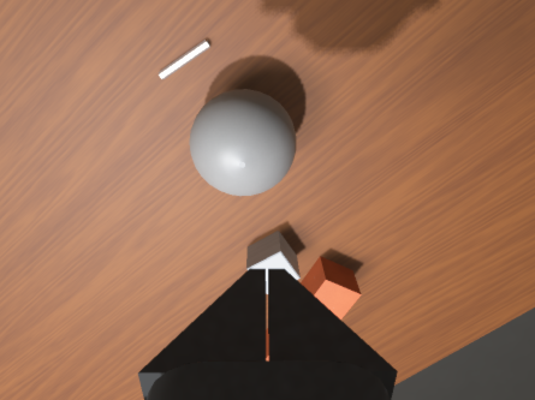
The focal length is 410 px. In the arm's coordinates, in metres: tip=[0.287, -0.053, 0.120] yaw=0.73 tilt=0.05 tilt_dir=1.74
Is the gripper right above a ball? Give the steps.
Ball: at (243, 142)
Going straight down, the gripper lands at: (261, 164)
Offset right in the picture ≈ -0.010 m
Offset up in the picture ≈ 0.013 m
Picture right, in the arm's axes = (cos(yaw), sin(yaw)) = (cos(0.73), sin(0.73)) = (0.745, 0.667)
Picture up, in the arm's axes = (-sin(yaw), cos(yaw)) = (-0.667, 0.745)
Move = offset right * picture right + offset up * picture up = -0.010 * (0.745, 0.667) + 0.013 * (-0.667, 0.745) = (-0.016, 0.003) m
Goal = tip + move = (0.287, -0.053) + (-0.016, 0.003) = (0.271, -0.050) m
Length of the move = sqrt((-0.016)^2 + 0.003^2) = 0.016 m
Lined up (within 0.02 m)? 0.016 < 0.02, so yes
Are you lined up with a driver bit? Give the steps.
Driver bit: at (184, 59)
Going straight down, the gripper lands at: (261, 164)
Offset right in the picture ≈ -0.048 m
Offset up in the picture ≈ 0.047 m
Picture right, in the arm's axes = (cos(yaw), sin(yaw)) = (cos(0.73), sin(0.73)) = (0.745, 0.667)
Picture up, in the arm's axes = (-sin(yaw), cos(yaw)) = (-0.667, 0.745)
Move = offset right * picture right + offset up * picture up = -0.048 * (0.745, 0.667) + 0.047 * (-0.667, 0.745) = (-0.067, 0.003) m
Goal = tip + move = (0.287, -0.053) + (-0.067, 0.003) = (0.220, -0.050) m
Length of the move = sqrt((-0.067)^2 + 0.003^2) = 0.067 m
Lined up (within 0.02 m)? 0.067 >= 0.02, so no
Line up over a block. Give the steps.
Block: at (272, 256)
Going straight down, the gripper lands at: (261, 164)
Offset right in the picture ≈ 0.009 m
Offset up in the picture ≈ -0.091 m
Picture right, in the arm's axes = (cos(yaw), sin(yaw)) = (cos(0.73), sin(0.73)) = (0.745, 0.667)
Picture up, in the arm's axes = (-sin(yaw), cos(yaw)) = (-0.667, 0.745)
Move = offset right * picture right + offset up * picture up = 0.009 * (0.745, 0.667) + (-0.091) * (-0.667, 0.745) = (0.067, -0.062) m
Goal = tip + move = (0.287, -0.053) + (0.067, -0.062) = (0.354, -0.115) m
Length of the move = sqrt(0.067^2 + (-0.062)^2) = 0.091 m
Lined up before moving (within 0.02 m)? 0.091 >= 0.02, so no
